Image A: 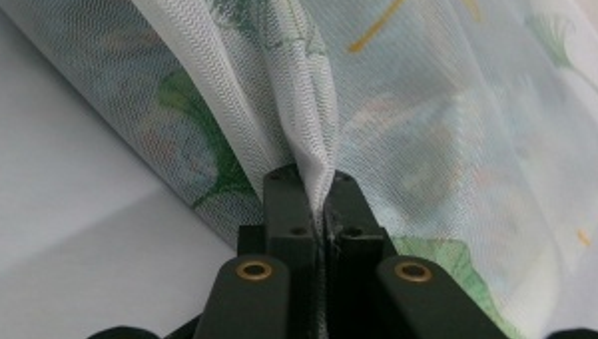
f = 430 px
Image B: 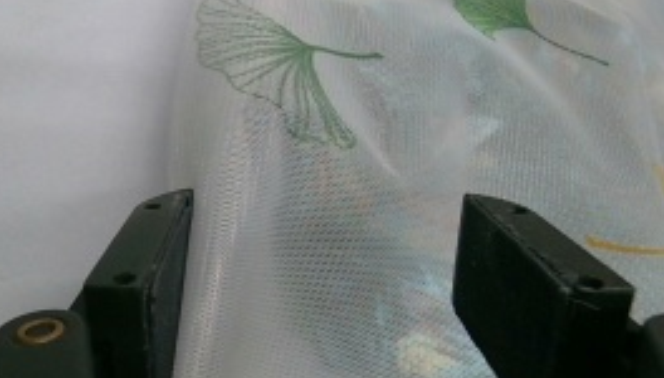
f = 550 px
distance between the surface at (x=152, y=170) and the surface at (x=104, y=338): 70 millimetres
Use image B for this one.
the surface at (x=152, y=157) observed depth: 138 millimetres
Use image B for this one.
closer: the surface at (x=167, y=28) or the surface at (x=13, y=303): the surface at (x=13, y=303)
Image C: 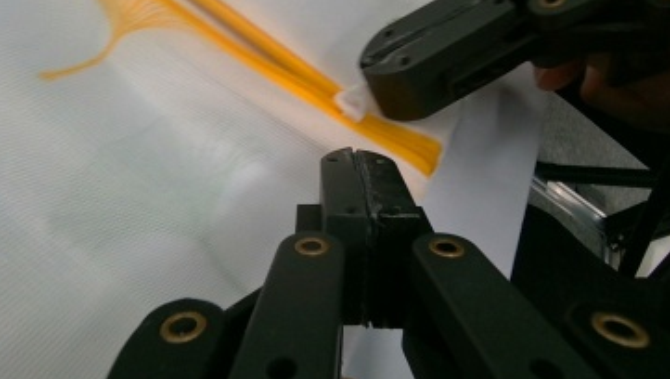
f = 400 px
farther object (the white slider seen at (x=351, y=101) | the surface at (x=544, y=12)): the white slider seen at (x=351, y=101)
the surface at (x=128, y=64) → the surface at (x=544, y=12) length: 105 millimetres
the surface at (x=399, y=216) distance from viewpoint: 67 millimetres
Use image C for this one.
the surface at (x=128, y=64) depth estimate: 104 millimetres
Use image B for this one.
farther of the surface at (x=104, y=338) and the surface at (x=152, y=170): the surface at (x=152, y=170)
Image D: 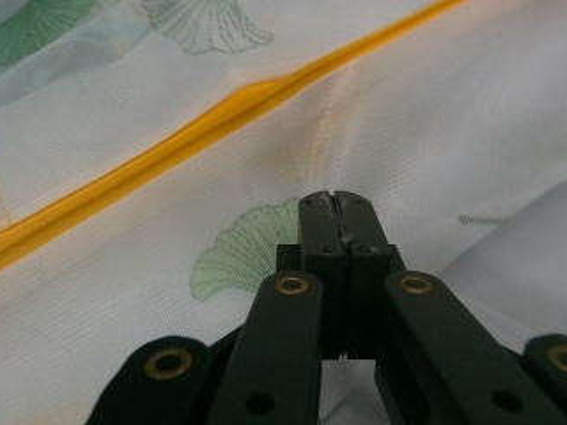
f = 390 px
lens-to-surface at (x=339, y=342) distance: 80 millimetres
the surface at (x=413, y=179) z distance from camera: 111 millimetres
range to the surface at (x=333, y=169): 115 millimetres
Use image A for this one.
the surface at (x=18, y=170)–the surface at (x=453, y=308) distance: 113 millimetres
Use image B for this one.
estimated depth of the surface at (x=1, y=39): 132 millimetres
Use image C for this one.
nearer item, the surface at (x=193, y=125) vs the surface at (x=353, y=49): the surface at (x=193, y=125)
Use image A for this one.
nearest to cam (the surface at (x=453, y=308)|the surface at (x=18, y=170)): the surface at (x=453, y=308)
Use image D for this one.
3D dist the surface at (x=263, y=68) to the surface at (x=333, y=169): 49 millimetres
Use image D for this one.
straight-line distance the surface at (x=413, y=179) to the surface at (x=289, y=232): 40 millimetres
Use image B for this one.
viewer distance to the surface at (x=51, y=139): 128 millimetres
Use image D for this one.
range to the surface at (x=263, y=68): 136 millimetres
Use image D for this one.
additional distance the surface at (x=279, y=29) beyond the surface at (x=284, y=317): 84 millimetres
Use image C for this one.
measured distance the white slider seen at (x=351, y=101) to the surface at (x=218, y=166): 49 millimetres
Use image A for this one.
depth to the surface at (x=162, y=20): 90 millimetres
